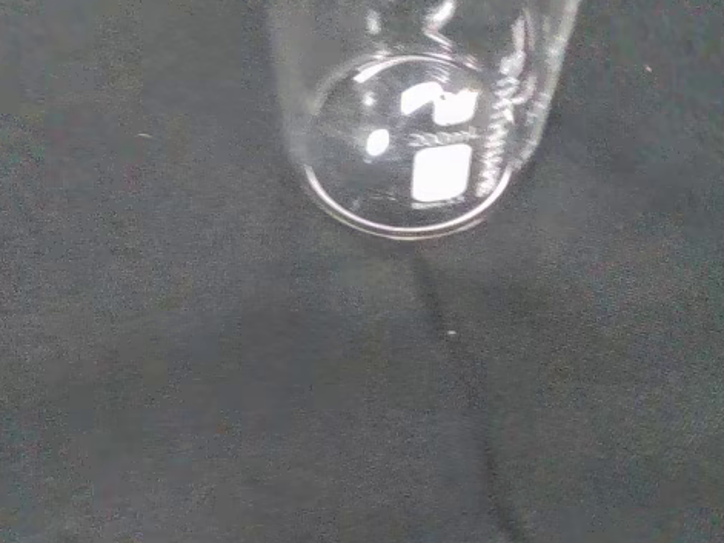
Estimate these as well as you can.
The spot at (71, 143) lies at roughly 242 mm from the camera.
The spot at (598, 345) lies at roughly 217 mm from the camera.
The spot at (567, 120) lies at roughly 245 mm from the camera.
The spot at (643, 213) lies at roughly 233 mm from the camera.
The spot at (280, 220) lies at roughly 232 mm from the camera.
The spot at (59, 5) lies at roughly 263 mm from the camera.
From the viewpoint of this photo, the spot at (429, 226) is 230 mm away.
